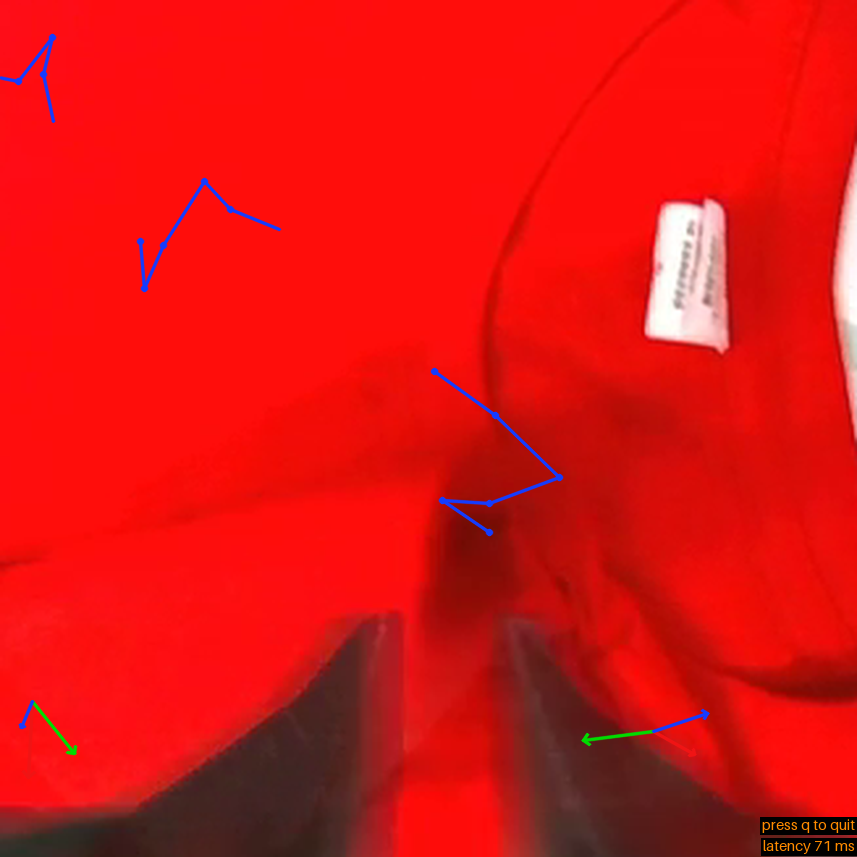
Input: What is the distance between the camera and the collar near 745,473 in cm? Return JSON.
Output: {"estimate_cm": 22.4}
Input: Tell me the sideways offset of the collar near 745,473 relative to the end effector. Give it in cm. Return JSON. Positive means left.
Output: {"left_cm": -6.5}
